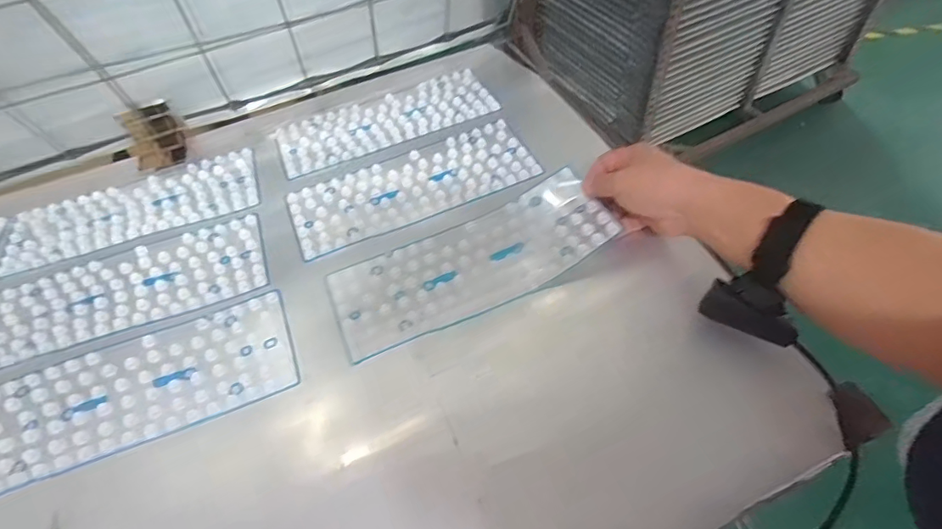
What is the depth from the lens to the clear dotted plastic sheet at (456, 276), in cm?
48.7
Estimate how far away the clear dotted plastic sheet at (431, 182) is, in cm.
57.0
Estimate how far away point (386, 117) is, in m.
0.637
